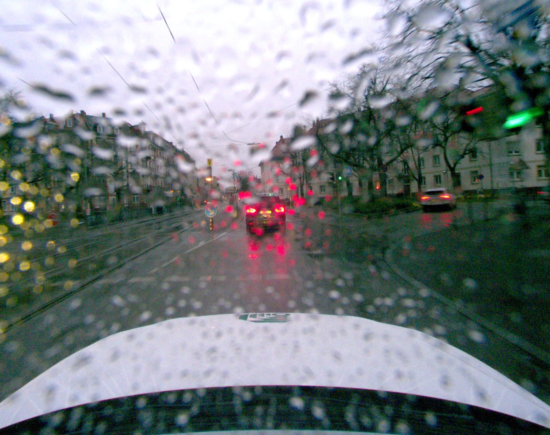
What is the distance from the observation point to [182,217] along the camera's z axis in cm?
1580

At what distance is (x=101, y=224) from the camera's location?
16.4 meters

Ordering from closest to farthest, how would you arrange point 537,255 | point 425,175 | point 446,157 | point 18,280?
point 537,255 < point 18,280 < point 446,157 < point 425,175

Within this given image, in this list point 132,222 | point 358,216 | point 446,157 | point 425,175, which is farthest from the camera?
point 425,175

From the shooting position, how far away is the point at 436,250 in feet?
26.6

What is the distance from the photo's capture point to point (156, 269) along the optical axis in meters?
6.96

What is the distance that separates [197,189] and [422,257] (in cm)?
1156

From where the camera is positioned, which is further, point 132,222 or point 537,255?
point 132,222

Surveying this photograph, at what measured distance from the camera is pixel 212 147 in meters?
16.8

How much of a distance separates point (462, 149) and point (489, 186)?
6.66 meters

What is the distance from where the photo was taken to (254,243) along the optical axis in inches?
544

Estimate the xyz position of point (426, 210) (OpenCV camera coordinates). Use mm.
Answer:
(10368, -508, 22297)

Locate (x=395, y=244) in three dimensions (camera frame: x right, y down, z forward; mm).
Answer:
(3538, 751, 9670)

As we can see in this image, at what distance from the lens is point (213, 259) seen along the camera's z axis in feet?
26.0

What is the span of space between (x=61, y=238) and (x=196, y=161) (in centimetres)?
770

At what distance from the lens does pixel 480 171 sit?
1642 inches

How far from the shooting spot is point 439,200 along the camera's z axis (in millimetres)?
21931

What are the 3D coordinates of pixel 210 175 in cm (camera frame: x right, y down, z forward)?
(-347, -223, 1644)

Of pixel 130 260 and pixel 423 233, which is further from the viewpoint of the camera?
pixel 423 233

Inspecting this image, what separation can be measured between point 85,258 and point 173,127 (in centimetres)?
802

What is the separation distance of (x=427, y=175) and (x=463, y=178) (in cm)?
657

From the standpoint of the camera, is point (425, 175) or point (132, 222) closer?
point (132, 222)

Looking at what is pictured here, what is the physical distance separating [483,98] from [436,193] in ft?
63.0
